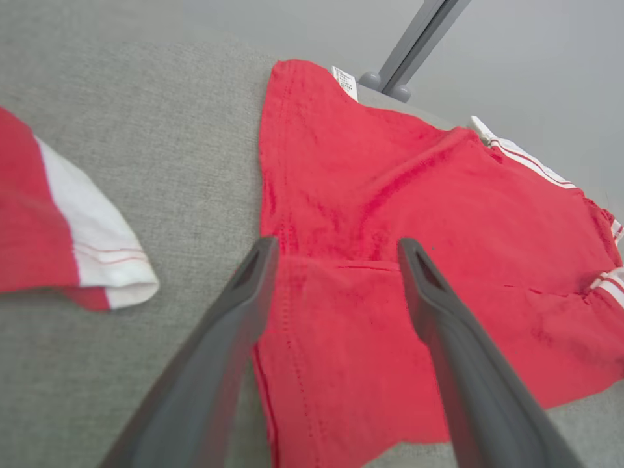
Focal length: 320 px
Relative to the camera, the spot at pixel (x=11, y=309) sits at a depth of 119 mm.
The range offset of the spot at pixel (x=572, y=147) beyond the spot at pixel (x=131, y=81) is 503 mm.
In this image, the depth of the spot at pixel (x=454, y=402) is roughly 63 mm.
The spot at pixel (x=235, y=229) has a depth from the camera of 163 mm.
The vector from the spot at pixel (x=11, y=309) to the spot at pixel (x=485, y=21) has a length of 652 mm.
